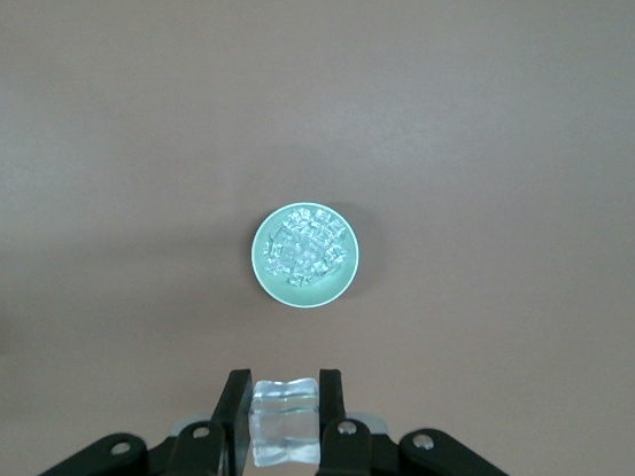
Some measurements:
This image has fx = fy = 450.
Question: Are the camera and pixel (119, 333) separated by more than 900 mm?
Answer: Nope

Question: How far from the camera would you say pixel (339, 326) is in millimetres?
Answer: 624 mm

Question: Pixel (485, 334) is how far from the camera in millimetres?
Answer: 625 mm

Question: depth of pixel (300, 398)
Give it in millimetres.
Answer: 142 mm

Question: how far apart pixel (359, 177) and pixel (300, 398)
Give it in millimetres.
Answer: 475 mm

